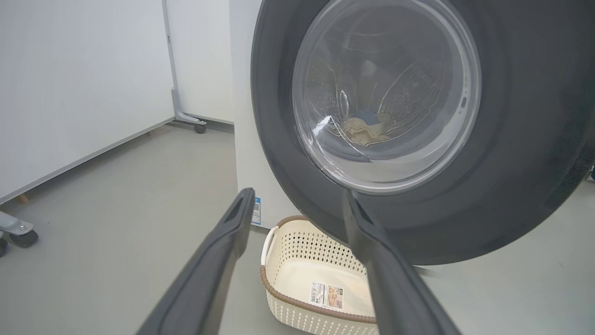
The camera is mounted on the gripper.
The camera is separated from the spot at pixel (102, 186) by 0.819 meters.
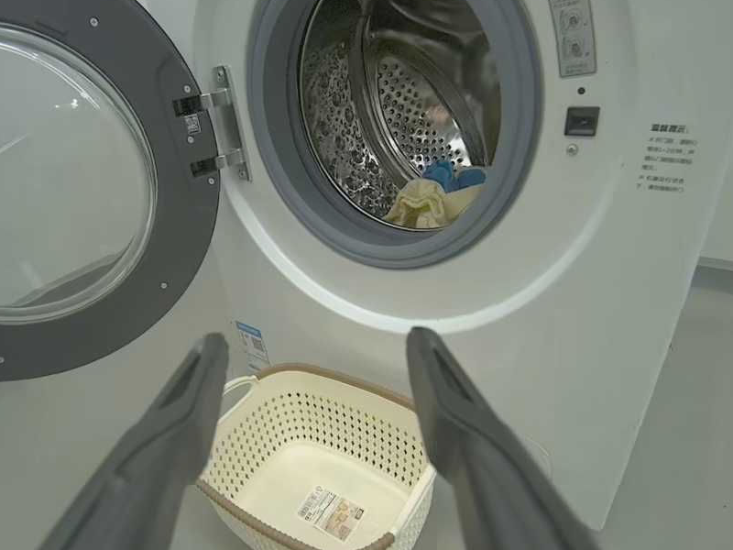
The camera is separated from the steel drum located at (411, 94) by 0.704 meters.
